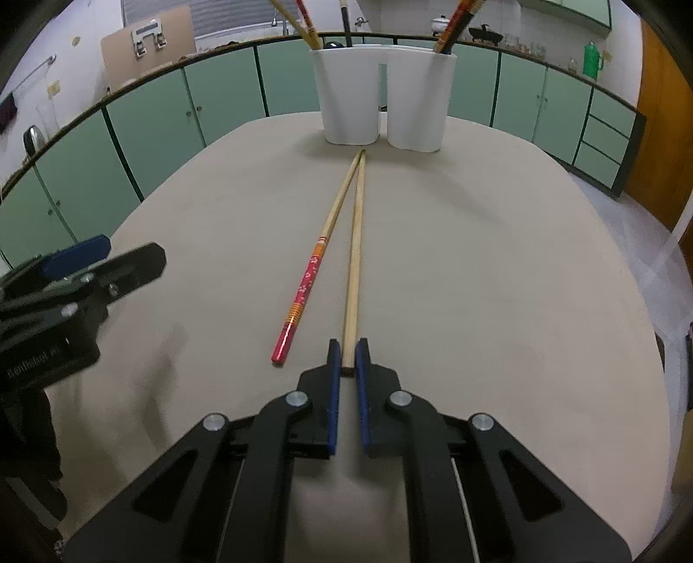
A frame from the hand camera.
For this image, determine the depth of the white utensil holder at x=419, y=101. Maybe 8.7 inches.
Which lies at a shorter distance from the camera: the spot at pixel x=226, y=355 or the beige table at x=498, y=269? Looks like the spot at pixel x=226, y=355.
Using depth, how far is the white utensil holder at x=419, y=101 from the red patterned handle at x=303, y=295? 9.1 inches
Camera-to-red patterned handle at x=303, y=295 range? Approximately 5.8 inches.
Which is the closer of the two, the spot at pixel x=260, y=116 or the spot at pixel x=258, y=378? The spot at pixel x=258, y=378 is the nearer one.
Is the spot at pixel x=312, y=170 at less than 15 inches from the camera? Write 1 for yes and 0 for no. 1
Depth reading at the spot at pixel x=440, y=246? 6.8 inches from the camera.
